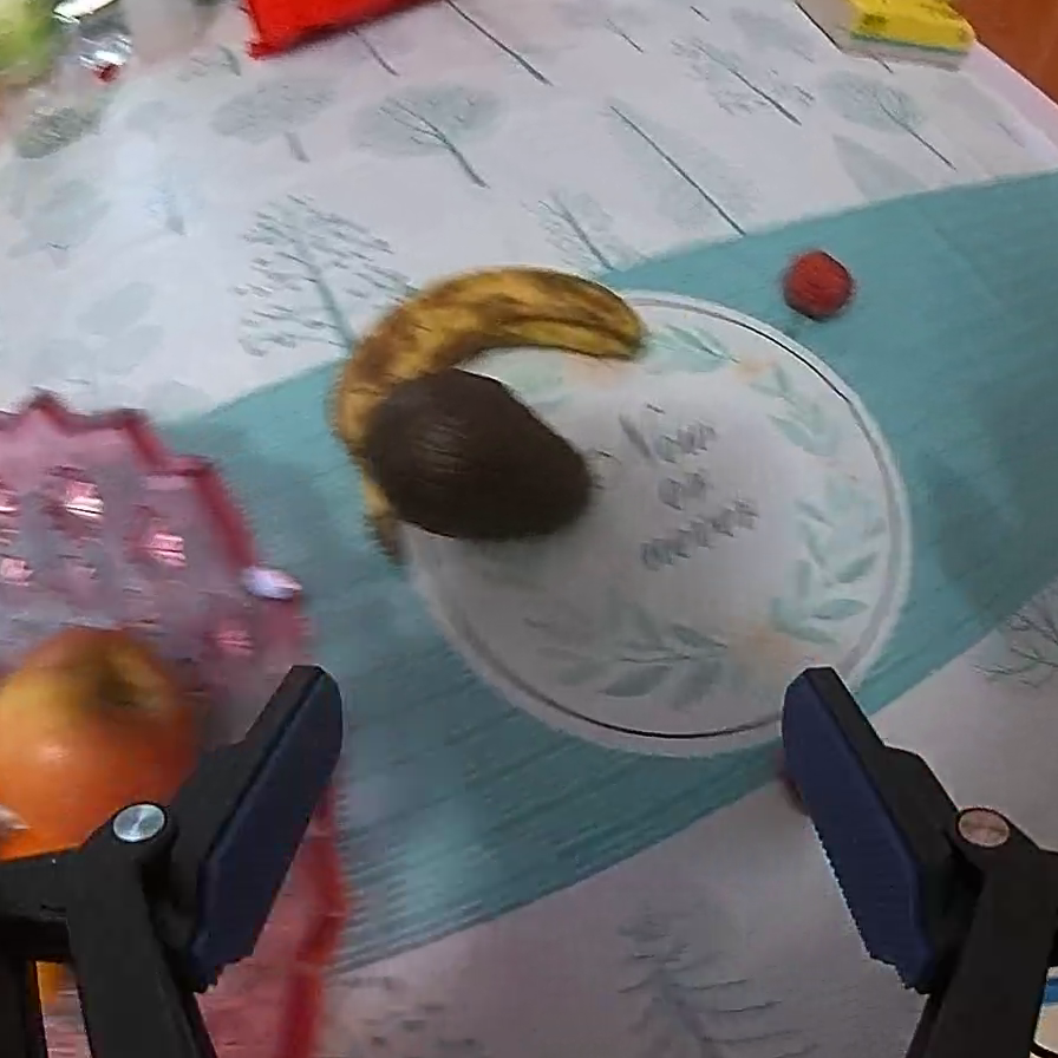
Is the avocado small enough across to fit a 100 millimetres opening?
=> yes
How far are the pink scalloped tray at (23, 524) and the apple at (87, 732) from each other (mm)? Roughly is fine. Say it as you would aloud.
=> one hundred thirteen millimetres
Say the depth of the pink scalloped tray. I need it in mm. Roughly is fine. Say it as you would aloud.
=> two hundred nineteen millimetres
